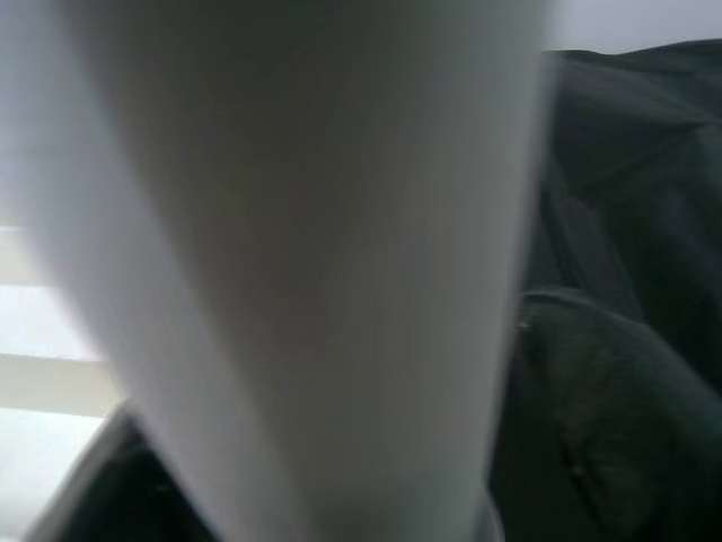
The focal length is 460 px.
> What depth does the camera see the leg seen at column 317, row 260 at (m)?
0.083 meters
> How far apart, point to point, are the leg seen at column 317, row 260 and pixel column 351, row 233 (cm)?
3.4 centimeters
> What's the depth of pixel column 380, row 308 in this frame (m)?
0.090 meters
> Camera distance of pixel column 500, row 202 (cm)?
6.5 centimeters
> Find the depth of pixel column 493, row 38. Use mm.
60 millimeters
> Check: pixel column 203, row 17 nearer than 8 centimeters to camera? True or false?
True
